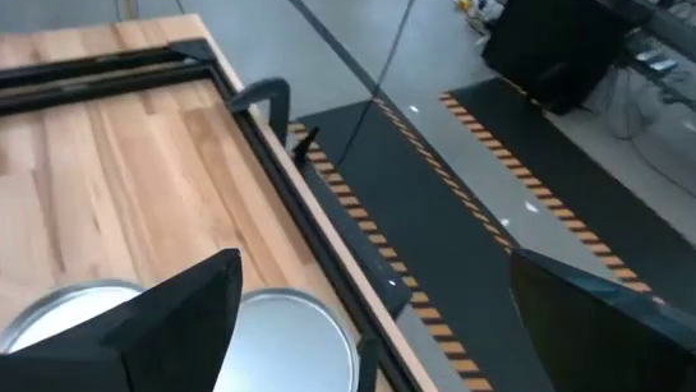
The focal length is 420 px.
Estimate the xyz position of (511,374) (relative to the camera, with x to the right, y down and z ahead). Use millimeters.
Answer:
(510, 559, 1296)

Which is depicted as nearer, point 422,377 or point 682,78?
point 422,377

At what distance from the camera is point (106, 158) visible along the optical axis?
51.1 cm

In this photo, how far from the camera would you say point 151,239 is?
458 millimetres

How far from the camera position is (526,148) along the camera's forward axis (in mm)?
2022

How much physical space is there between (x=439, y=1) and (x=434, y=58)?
0.75 m

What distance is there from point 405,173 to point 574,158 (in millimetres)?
912

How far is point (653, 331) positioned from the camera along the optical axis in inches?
2.56

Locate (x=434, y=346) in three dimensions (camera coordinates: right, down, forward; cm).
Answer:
(27.2, 47.3, 130.3)

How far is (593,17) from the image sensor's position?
6.185 feet

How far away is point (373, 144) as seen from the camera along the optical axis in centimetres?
184.6

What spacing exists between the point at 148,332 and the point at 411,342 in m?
1.33

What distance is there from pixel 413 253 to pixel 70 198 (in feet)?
3.94

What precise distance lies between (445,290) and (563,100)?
4.485ft

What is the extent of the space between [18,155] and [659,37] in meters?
2.52

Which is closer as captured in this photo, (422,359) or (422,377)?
(422,377)

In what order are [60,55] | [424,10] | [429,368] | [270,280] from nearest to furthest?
[270,280] < [60,55] < [429,368] < [424,10]

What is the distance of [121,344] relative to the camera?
0.193 ft

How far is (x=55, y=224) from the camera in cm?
44.6

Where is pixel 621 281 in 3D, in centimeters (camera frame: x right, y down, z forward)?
(106.7, 33.4, 161.7)

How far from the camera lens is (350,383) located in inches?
6.70

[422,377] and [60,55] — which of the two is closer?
[422,377]

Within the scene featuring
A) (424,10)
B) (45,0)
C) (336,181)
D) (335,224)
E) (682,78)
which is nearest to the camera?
(335,224)
